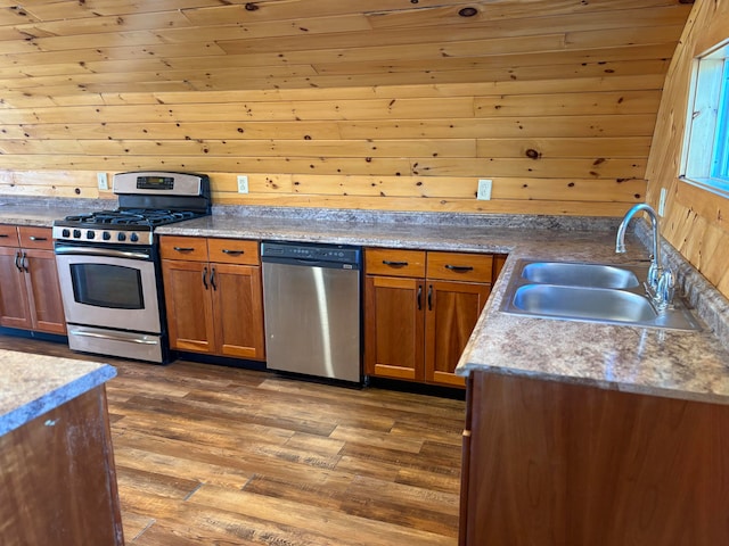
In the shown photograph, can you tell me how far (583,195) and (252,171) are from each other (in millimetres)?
2087

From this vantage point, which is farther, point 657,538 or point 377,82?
point 377,82

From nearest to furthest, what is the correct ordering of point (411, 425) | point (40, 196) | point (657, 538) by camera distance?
point (657, 538)
point (411, 425)
point (40, 196)

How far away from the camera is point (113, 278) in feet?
11.5

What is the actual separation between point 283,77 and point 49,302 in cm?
228

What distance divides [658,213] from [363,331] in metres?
1.60

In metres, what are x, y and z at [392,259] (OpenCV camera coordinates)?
(0.15, -0.07, 2.96)

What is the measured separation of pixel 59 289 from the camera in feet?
12.3

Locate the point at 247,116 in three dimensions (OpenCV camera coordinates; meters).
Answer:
(-0.72, -0.97, 3.40)

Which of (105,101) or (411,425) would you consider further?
(105,101)

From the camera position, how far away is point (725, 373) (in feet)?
4.14

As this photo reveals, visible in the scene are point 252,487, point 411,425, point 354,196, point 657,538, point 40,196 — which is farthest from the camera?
point 40,196

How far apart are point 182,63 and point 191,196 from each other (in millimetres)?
949

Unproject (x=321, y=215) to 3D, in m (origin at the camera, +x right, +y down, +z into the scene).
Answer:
(-0.28, -0.37, 3.59)

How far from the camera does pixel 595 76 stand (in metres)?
2.71

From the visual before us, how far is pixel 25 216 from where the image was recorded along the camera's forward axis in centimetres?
378

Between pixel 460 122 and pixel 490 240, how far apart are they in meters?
0.70

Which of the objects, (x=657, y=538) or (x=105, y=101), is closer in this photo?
(x=657, y=538)

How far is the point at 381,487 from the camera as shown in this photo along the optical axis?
7.55 feet

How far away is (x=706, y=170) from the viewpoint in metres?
2.06

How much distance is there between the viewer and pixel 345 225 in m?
3.40

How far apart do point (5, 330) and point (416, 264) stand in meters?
3.29

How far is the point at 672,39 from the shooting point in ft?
7.86
